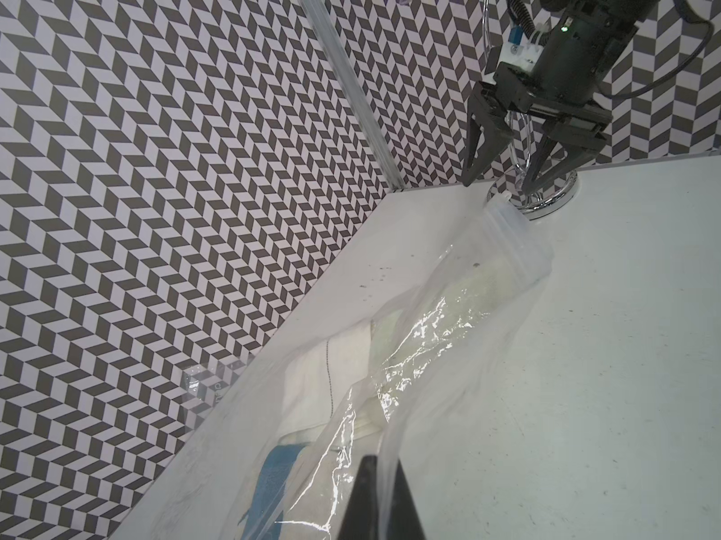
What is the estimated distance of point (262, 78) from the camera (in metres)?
0.610

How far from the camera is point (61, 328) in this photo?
449 mm

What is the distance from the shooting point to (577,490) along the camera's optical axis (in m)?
0.244

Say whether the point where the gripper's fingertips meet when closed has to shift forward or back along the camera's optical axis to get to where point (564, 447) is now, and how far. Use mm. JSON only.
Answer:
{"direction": "forward", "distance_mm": 173}

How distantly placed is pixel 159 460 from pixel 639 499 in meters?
0.695

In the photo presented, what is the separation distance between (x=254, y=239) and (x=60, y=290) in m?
0.307

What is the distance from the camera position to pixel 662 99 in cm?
44.4

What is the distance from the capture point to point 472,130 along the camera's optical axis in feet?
1.064

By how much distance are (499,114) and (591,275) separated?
0.215 meters

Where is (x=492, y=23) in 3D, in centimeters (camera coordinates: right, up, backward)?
(21.2, 37.1, -50.5)

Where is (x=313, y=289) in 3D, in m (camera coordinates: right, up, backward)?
(-0.104, -0.043, -0.678)

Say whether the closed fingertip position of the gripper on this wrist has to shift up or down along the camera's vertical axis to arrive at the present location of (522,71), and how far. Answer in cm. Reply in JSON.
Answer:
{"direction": "up", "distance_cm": 22.5}

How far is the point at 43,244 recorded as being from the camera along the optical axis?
1.402 feet

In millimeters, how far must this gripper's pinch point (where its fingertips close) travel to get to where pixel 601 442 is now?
279

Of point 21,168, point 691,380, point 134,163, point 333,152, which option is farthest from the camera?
point 333,152

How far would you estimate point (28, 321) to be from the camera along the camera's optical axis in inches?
16.73

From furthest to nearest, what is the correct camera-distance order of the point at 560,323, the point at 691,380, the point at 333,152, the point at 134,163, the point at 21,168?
1. the point at 333,152
2. the point at 134,163
3. the point at 21,168
4. the point at 560,323
5. the point at 691,380

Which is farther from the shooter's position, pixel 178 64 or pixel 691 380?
pixel 178 64

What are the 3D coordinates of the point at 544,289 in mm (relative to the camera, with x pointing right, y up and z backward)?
(230, -23, -380)

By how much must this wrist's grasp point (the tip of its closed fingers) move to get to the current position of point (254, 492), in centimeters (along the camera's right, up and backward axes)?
(-13.8, -21.9, -29.1)

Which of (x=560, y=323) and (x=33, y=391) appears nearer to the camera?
(x=560, y=323)

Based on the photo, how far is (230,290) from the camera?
0.611 m

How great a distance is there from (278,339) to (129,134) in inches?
16.19

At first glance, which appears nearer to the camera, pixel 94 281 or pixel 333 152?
pixel 94 281

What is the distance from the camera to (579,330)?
32.8 cm

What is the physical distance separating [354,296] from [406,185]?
16.21 inches

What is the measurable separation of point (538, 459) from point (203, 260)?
57.7 centimetres
